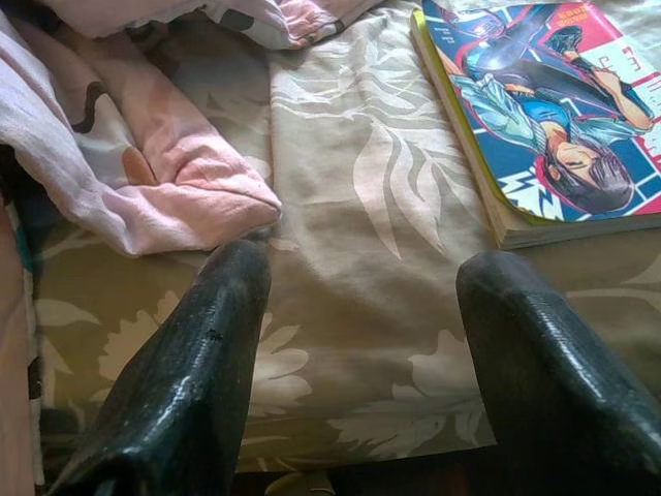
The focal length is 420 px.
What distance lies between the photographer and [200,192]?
0.665ft

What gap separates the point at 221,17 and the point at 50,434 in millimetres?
245

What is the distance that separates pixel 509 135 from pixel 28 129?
23.0 cm

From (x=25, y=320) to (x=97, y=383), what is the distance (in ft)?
0.146

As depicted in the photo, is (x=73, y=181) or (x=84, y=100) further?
(x=84, y=100)

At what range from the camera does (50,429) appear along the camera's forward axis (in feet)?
0.685

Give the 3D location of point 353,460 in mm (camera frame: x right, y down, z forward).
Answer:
(16, 160, 313)

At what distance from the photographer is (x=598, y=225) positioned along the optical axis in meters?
0.210

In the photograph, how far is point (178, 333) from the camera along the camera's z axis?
0.064 m

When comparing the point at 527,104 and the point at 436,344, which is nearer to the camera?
the point at 436,344

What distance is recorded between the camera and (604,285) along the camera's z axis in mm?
216

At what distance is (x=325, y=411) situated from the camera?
0.224 meters

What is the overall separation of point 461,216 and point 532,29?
0.187 m

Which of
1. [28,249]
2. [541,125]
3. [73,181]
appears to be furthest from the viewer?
[541,125]

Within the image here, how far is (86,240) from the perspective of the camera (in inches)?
7.99

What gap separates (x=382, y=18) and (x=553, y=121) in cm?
15.6

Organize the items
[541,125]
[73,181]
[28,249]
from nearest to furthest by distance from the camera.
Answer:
[73,181] < [28,249] < [541,125]

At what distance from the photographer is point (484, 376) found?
8.8cm

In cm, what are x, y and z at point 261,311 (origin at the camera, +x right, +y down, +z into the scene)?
(-1.7, 1.5, 9.9)

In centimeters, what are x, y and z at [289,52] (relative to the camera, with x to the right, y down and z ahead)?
(-3.0, -13.7, 29.1)

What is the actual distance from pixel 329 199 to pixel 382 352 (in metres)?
0.084

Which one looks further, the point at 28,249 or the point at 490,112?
the point at 490,112

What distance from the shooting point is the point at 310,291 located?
0.208 metres
